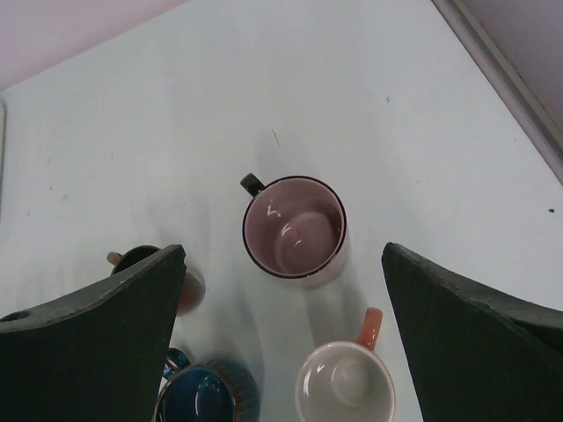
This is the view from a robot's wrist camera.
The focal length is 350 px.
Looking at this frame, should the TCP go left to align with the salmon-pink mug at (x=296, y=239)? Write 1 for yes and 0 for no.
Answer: 0
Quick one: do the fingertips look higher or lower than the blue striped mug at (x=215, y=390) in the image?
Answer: higher
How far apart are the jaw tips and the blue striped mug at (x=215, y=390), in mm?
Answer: roughly 230 mm
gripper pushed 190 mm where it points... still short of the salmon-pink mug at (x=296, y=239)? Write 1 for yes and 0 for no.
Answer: 0
